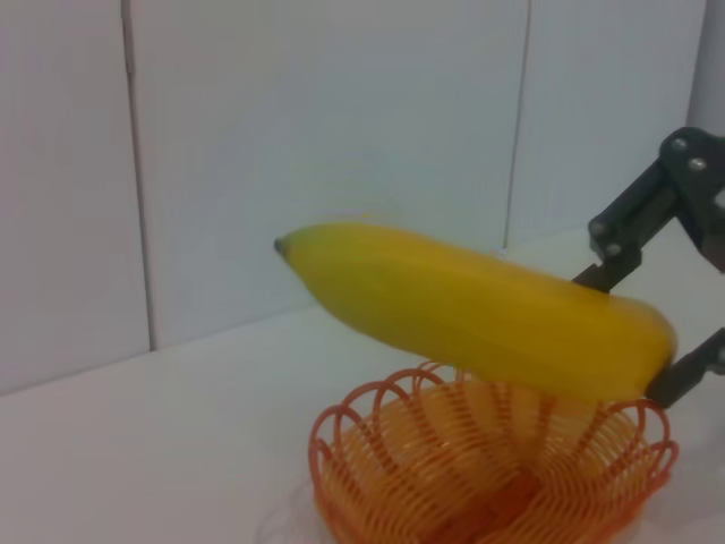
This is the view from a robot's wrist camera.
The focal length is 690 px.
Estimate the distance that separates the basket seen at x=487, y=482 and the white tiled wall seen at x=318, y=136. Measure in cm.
27.9 cm

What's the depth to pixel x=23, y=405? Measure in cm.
40.4 cm

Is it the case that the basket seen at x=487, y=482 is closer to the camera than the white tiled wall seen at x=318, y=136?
yes

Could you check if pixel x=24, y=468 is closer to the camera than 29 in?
yes

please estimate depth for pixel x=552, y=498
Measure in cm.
31.9 cm

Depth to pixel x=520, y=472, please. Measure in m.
0.335 m

